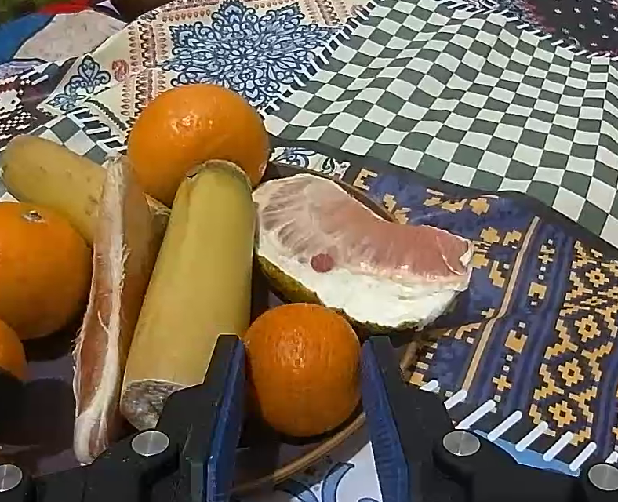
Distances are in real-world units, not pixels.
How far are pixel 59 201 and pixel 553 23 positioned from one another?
37.6cm

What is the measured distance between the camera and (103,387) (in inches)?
4.89

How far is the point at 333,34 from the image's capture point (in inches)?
13.10

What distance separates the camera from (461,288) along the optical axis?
0.155 meters

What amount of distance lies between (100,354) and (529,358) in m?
0.142

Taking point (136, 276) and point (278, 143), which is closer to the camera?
point (136, 276)

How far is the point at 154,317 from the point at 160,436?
0.198 ft

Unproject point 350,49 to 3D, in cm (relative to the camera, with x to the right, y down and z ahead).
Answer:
(3.0, -14.2, 32.2)

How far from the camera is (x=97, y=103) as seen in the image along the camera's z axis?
0.282 metres

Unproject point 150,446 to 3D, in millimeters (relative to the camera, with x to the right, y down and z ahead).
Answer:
(-27, 34, 77)

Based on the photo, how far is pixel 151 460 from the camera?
73 millimetres

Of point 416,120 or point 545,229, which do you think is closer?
point 545,229

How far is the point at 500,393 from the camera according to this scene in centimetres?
14.8

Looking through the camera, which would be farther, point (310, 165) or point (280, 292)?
point (310, 165)

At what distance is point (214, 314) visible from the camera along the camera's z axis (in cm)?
13.9

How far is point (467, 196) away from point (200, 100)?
132 mm

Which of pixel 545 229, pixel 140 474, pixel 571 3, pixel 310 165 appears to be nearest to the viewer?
pixel 140 474

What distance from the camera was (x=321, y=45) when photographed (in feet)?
1.073

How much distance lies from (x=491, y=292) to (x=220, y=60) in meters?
0.256

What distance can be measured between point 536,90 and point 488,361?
20.7cm

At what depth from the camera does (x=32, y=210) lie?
0.553 feet

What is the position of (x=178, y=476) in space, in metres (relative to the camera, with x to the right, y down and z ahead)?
(-0.022, 0.038, 0.073)

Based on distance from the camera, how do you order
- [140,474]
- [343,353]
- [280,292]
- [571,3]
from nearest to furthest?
[140,474] → [343,353] → [280,292] → [571,3]
